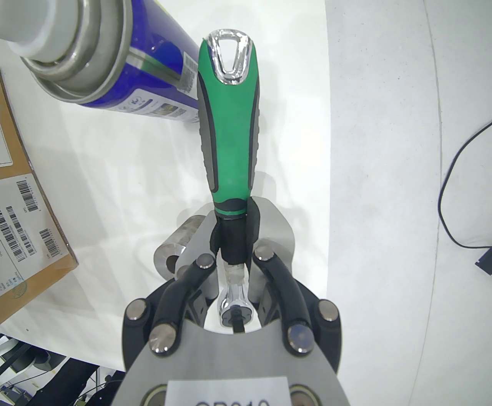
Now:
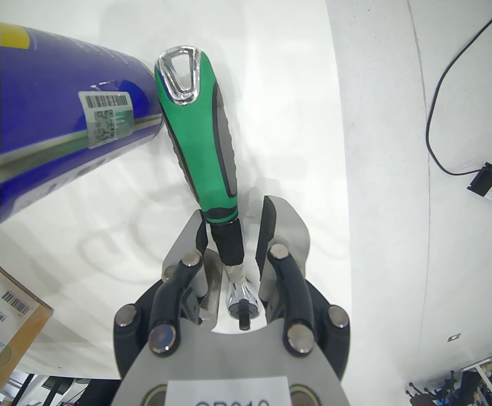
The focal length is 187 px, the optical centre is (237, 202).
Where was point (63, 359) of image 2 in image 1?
[35, 320]
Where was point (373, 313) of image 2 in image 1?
[357, 383]
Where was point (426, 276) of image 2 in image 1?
[421, 352]
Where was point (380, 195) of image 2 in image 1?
[385, 251]
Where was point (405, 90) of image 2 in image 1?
[423, 154]
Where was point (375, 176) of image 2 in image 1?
[382, 231]
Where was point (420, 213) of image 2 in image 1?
[423, 281]
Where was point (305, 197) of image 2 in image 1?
[294, 199]
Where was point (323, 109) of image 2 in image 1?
[319, 128]
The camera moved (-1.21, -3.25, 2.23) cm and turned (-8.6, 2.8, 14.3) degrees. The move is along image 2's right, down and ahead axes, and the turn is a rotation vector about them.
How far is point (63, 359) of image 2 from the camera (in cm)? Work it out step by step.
Match in image 1: (35, 320)
Lens distortion: too large to triangulate
Depth ≈ 32.9 cm
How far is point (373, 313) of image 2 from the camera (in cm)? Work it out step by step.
Match in image 1: (357, 383)
Lens distortion: too large to triangulate
Depth ≈ 109.8 cm
